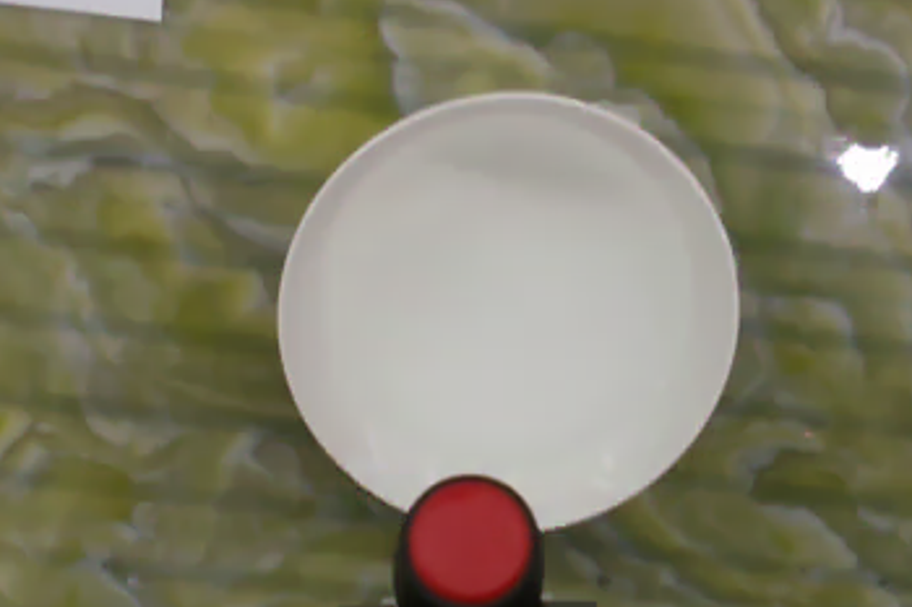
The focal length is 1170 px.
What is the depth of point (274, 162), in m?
0.530
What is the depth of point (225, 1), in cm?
51.3
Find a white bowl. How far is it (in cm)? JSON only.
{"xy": [509, 285], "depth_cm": 52.5}
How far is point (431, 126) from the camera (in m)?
0.474
